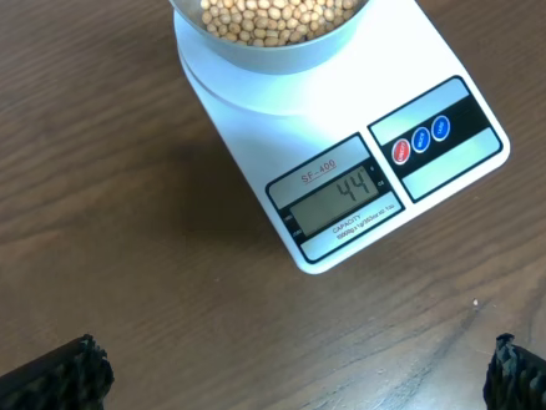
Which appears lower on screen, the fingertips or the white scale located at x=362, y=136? The fingertips.
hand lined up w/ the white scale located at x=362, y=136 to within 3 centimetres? No.
